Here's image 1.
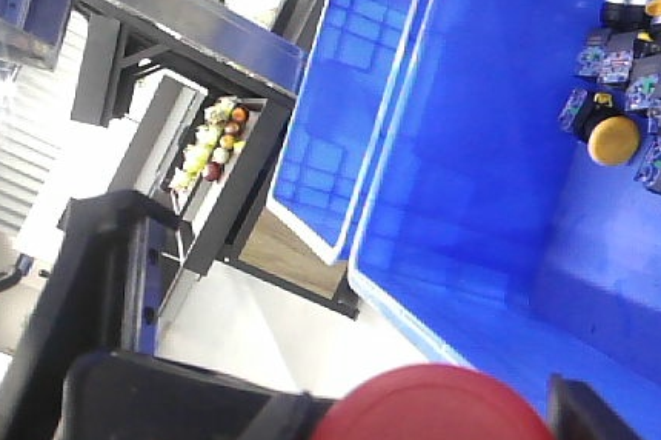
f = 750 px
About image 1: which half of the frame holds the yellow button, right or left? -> Right.
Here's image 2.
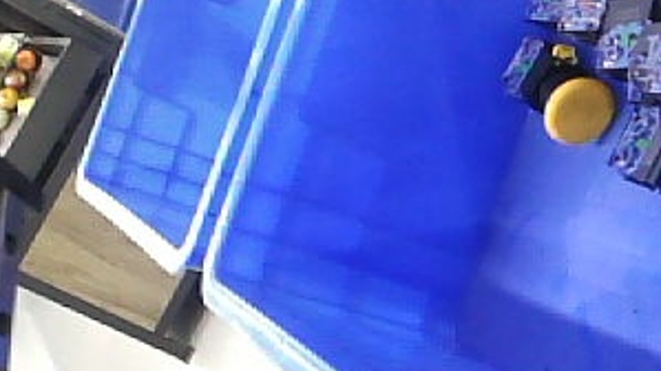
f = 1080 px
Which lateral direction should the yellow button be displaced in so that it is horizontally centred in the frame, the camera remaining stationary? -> Left.
